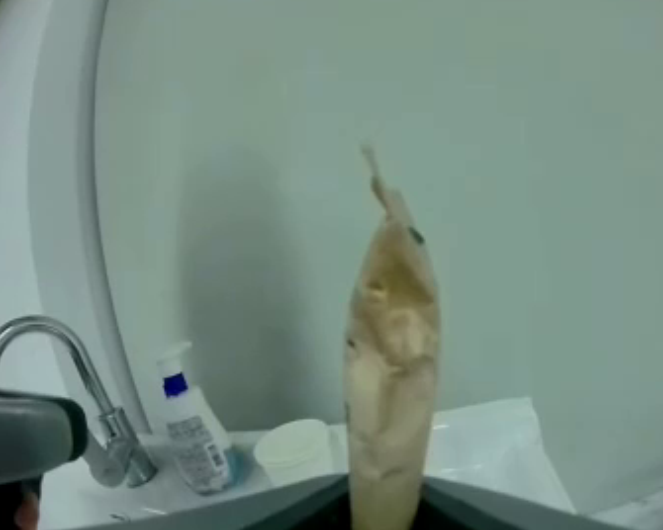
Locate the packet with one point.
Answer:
(388,347)

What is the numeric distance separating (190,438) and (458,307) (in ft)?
1.20

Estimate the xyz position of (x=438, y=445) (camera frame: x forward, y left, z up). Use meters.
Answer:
(0.242, -0.100, -0.175)

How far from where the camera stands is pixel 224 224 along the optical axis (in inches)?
19.92

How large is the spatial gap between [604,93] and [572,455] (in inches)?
23.13

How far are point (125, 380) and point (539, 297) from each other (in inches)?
32.33

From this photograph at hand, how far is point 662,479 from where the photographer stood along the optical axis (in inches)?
9.56

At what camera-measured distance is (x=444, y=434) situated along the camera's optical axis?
0.25 metres

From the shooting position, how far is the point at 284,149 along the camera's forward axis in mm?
473

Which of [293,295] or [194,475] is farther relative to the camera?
[293,295]

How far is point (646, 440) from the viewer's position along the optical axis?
272 mm

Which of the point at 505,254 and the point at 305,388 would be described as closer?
the point at 505,254

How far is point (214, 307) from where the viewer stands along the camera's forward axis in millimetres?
514

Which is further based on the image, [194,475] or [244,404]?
[244,404]

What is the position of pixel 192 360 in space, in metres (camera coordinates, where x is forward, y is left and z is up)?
(0.534, 0.264, -0.168)

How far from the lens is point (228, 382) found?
0.51 metres

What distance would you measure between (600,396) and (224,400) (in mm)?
650

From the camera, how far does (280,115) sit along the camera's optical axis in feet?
1.56
